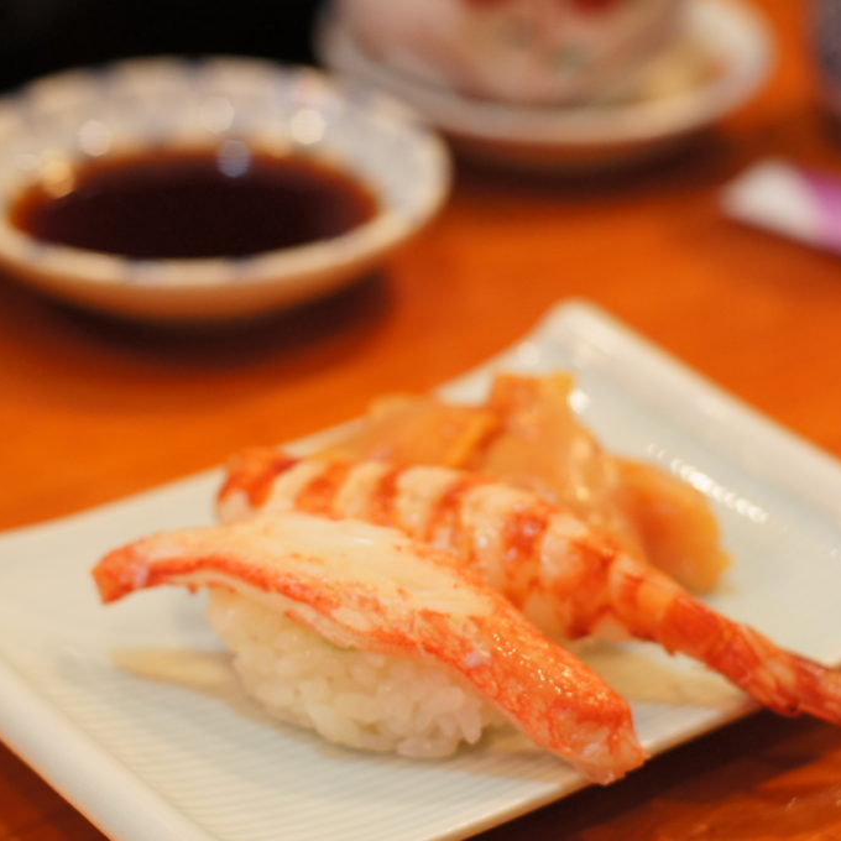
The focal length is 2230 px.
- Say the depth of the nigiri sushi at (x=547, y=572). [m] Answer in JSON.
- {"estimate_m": 0.291}
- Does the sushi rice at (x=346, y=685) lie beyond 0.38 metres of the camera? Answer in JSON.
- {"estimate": false}
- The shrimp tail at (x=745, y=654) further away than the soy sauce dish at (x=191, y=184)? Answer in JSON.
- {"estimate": false}
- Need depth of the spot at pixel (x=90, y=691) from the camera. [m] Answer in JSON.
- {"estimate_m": 0.296}
